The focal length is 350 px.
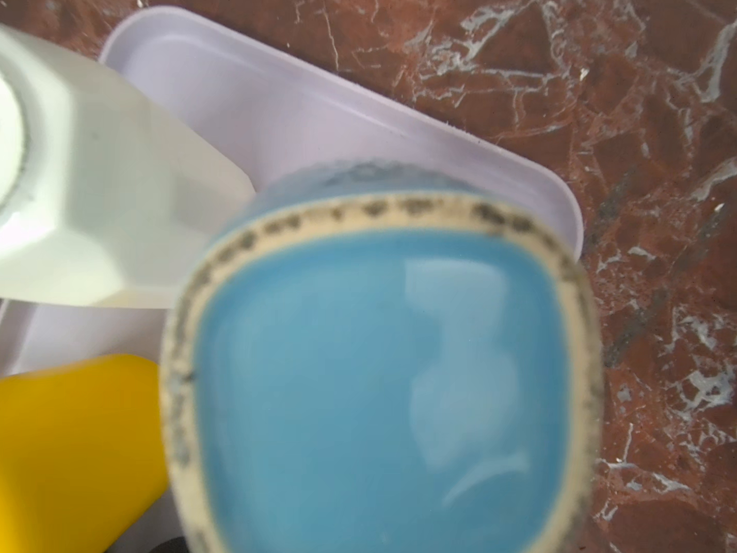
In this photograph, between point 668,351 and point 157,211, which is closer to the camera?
point 157,211

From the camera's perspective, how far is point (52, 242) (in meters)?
0.089

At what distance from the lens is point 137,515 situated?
0.153m

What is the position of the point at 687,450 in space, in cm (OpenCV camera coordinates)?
(17.7, 9.0, 18.8)

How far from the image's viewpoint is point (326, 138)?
196mm

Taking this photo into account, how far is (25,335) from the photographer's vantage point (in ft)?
0.643

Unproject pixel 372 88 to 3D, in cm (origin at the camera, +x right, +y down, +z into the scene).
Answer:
(0.2, -9.9, 20.0)

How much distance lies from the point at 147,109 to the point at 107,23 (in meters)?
0.152

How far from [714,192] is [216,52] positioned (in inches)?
11.24

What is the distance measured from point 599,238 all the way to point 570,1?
12.5cm

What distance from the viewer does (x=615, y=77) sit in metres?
0.198

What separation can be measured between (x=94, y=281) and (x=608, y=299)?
232 mm

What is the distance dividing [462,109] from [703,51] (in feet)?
0.449

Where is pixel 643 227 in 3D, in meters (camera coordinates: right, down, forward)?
(0.153, -0.025, 0.194)

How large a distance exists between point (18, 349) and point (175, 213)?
0.167 meters

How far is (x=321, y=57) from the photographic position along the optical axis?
20.2 cm

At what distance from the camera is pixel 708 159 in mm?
195

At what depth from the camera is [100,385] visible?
0.153m

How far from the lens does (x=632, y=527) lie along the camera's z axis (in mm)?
187

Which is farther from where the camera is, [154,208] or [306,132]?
[306,132]
